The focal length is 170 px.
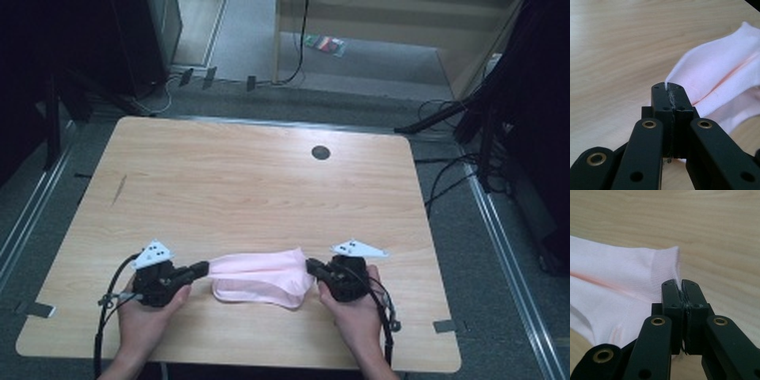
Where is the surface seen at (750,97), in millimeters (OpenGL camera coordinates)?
(109, -4, -231)

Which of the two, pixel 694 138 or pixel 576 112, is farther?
pixel 576 112

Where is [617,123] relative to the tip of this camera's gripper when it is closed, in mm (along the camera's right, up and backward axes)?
(-39, -16, -27)

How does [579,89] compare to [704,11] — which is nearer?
[579,89]

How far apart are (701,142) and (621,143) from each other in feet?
0.282

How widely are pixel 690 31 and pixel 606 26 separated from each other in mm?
134

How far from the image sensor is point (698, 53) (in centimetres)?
17.2

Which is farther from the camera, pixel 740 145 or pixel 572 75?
pixel 740 145

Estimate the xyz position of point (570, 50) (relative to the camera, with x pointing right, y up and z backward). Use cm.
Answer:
(-9.5, 4.5, -16.4)

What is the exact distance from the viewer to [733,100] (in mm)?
211

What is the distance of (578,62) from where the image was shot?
0.159 metres

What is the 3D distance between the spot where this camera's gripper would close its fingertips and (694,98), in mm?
46

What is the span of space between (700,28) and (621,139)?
237 mm

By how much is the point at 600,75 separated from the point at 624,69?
0.088ft

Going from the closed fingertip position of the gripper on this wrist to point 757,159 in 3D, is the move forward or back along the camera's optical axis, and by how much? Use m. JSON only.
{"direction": "back", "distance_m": 0.054}

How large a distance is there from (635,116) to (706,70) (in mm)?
81

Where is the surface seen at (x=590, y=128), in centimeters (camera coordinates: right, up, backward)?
(-5.9, -2.6, -12.9)

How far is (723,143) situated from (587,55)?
0.156 m

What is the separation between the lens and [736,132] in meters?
0.189

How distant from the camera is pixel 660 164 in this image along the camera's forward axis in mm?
53

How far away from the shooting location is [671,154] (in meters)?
0.084

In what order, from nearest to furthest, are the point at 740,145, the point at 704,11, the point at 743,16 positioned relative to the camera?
the point at 740,145, the point at 704,11, the point at 743,16

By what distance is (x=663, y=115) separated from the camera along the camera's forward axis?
0.267ft

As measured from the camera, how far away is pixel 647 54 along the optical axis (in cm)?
20.5

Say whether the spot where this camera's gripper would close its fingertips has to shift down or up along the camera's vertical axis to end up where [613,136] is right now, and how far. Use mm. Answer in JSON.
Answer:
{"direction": "down", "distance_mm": 26}

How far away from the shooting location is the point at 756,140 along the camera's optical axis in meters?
0.194

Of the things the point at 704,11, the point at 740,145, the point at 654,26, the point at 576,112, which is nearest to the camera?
the point at 576,112
